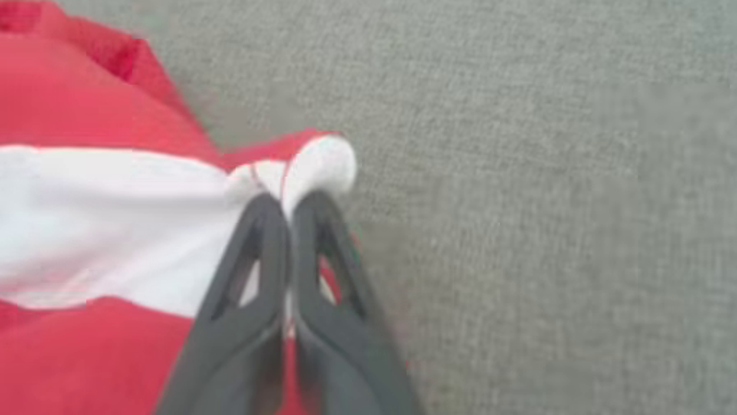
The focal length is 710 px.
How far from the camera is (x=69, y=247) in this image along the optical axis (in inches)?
6.30

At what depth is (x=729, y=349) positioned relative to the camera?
0.163 meters

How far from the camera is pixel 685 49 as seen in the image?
21.1 cm

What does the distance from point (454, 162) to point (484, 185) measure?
0.012m

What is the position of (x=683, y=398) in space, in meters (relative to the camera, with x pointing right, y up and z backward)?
(0.068, -0.042, -0.159)

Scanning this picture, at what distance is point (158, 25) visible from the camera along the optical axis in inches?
10.05

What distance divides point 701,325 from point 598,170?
0.048 meters

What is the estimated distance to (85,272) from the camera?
6.35 inches

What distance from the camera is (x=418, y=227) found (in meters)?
0.191

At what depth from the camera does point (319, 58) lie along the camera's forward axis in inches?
9.16

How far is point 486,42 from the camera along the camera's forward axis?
22.4cm

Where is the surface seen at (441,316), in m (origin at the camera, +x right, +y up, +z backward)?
(0.018, -0.027, -0.177)

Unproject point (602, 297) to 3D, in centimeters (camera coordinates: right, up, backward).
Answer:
(5.6, -2.2, -17.4)

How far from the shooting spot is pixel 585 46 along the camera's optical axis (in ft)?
0.712
